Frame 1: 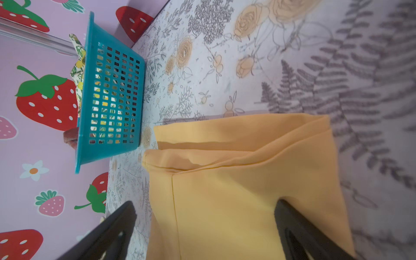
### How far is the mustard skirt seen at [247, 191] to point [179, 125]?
Looks like 4.3 inches.

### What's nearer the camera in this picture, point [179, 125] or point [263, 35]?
Pretty sure it's point [263, 35].

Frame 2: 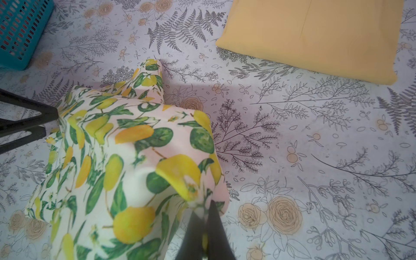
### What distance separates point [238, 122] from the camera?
I'd say 8.5 inches.

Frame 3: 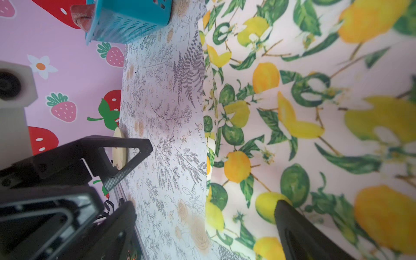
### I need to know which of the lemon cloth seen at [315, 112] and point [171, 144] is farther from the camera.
Farther: point [171, 144]

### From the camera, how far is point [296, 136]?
Around 3.5 inches.

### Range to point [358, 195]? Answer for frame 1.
About 2.9 inches.

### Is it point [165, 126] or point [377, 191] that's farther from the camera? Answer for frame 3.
point [165, 126]

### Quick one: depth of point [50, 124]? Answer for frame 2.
Roughly 8.7 inches from the viewpoint.

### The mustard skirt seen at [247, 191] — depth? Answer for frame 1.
4.4 inches, roughly.

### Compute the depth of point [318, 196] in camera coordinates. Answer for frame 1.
3.2 inches from the camera.

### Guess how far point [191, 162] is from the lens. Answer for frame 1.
Roughly 6.3 inches from the viewpoint.

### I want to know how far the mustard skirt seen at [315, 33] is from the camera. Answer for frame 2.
The camera is 8.2 inches from the mustard skirt seen at [315, 33].

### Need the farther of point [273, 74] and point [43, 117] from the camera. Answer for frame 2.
Probably point [273, 74].

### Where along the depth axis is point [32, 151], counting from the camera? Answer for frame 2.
About 10.4 inches.

